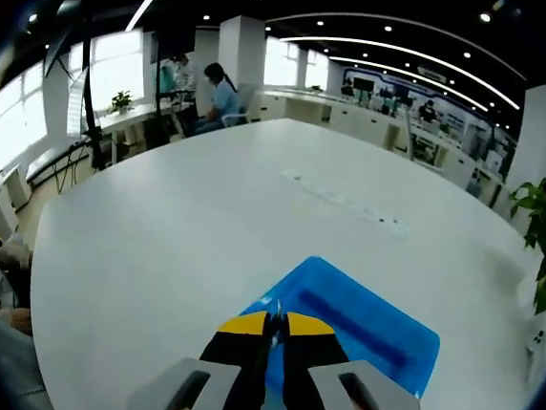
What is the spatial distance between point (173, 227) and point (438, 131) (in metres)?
4.606

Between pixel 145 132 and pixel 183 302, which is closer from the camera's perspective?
pixel 183 302

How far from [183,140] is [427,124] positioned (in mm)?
4454

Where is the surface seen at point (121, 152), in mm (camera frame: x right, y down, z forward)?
(-1483, -533, 1531)

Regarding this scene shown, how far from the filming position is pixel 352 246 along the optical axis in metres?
0.283

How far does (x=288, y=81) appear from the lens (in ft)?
15.262

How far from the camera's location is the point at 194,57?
3.001 m

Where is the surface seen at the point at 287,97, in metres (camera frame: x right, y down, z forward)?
(0.207, -1.528, 2.594)

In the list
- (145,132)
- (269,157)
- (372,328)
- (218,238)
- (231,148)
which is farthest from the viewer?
(145,132)

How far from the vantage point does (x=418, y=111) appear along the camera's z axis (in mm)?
3541

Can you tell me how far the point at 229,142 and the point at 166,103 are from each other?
5.477 feet

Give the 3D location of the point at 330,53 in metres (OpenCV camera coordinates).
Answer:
(1.673, -4.465, 4.554)

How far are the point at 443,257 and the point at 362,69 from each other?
6.198 meters

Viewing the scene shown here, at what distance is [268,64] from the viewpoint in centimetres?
396.7

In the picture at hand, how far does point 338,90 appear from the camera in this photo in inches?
207.62

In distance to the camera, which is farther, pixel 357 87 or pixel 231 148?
pixel 357 87

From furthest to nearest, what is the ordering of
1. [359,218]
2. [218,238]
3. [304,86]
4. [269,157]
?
[304,86] > [269,157] > [359,218] > [218,238]

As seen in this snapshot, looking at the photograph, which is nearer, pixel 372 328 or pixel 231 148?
pixel 372 328

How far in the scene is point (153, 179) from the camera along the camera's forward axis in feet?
1.370

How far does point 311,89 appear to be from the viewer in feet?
14.152

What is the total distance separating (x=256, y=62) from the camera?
10.472 feet

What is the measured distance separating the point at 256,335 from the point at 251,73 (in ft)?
13.457

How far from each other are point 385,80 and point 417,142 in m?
2.262
